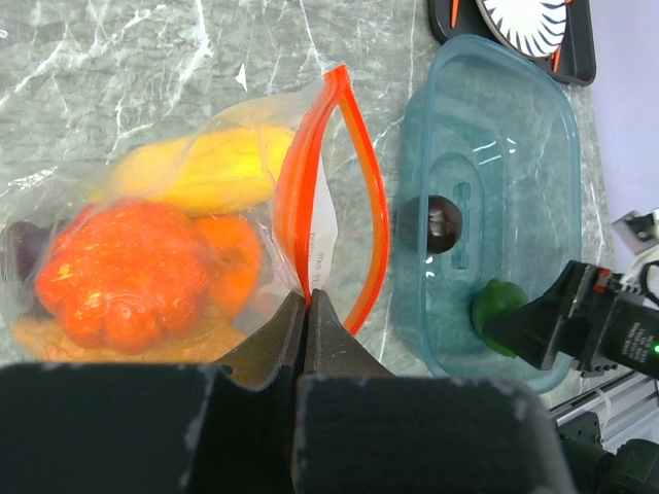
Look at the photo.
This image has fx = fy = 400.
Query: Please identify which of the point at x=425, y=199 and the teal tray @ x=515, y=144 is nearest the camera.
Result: point at x=425, y=199
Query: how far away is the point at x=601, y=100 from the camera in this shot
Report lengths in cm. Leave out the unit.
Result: 68.4
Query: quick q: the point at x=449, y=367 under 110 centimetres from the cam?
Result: Yes
